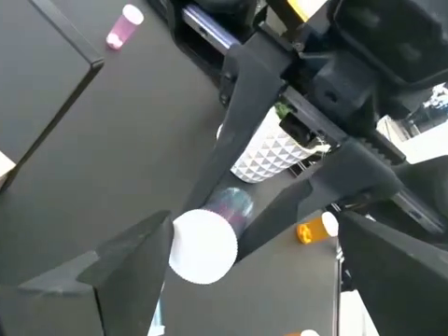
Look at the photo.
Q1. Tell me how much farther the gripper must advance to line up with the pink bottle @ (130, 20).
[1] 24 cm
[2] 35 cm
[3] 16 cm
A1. 2

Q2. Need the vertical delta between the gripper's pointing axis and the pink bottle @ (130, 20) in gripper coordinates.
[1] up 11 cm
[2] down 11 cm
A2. 1

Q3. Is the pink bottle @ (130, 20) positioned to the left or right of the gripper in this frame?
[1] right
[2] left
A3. 2

